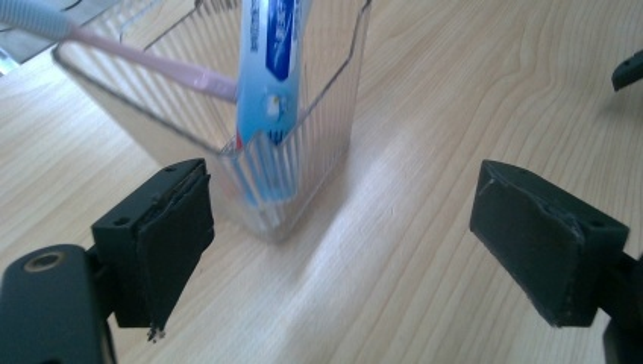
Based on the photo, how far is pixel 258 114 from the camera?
0.512 feet

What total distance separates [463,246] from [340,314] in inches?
3.34

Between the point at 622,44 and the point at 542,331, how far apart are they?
26.7 centimetres

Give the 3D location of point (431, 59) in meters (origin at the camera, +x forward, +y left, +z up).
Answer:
(0.282, -0.094, 0.105)

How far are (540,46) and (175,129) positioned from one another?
0.314m

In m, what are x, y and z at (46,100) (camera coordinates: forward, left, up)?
(0.277, 0.234, 0.069)

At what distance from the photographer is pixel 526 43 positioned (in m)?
0.289

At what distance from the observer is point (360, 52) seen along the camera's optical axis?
0.172m

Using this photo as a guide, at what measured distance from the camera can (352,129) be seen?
0.249 metres

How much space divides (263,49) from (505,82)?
0.214m

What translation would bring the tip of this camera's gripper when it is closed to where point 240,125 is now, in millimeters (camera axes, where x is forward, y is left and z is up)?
(55, 45, 24)

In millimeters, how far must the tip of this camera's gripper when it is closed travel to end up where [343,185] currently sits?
117

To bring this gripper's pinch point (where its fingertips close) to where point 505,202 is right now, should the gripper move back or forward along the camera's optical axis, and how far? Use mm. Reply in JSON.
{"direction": "back", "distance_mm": 22}

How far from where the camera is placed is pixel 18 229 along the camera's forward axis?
0.713 ft

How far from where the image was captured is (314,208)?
216mm

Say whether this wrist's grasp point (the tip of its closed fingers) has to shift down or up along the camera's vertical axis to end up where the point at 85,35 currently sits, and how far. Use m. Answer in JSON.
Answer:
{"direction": "up", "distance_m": 0.056}

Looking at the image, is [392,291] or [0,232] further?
[0,232]

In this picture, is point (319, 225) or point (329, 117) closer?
point (329, 117)

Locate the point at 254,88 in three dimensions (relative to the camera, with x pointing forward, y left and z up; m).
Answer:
(0.151, 0.031, 0.043)

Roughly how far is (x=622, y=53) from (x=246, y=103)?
323 millimetres

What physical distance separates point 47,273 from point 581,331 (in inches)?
9.02

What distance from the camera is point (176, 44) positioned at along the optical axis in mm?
184

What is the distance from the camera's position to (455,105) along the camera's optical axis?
0.255 m

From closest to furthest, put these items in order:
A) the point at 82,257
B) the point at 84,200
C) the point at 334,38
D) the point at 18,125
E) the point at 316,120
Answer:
the point at 82,257 < the point at 316,120 < the point at 334,38 < the point at 84,200 < the point at 18,125

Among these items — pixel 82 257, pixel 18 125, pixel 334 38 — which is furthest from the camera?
pixel 18 125

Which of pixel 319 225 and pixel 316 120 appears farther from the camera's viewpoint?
pixel 319 225

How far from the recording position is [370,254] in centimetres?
19.9
